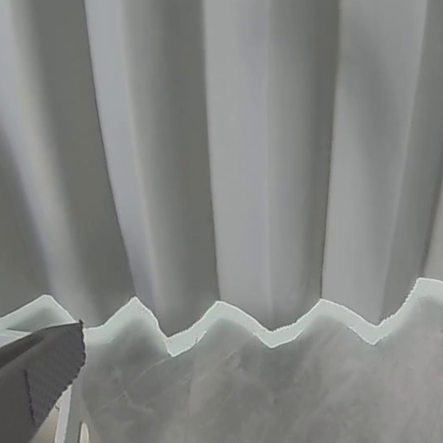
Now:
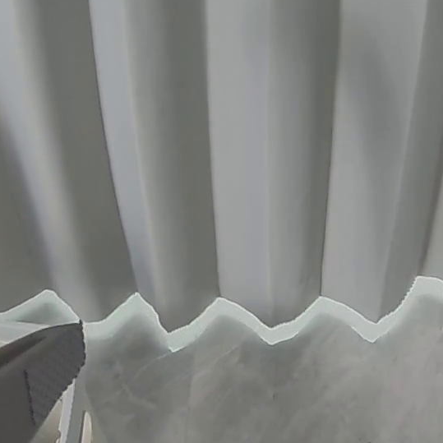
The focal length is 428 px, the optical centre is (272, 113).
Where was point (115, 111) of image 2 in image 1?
[112, 114]
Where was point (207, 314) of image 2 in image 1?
[206, 318]
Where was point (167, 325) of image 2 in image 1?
[166, 329]
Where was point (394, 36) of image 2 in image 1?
[394, 37]
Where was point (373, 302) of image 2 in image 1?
[374, 304]
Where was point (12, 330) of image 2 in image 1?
[8, 337]
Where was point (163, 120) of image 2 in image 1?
[161, 123]
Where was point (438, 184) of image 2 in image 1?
[439, 186]
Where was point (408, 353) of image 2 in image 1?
[410, 357]
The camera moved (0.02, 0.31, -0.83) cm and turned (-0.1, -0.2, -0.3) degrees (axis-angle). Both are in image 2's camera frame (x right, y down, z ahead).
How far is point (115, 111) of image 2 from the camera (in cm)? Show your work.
In image 1: (112, 114)
Lens distortion: too large to triangulate
Estimated depth ≈ 65.0 cm
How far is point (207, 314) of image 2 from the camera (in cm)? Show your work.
In image 1: (206, 318)
Lens distortion: too large to triangulate
Estimated depth ≈ 83.1 cm
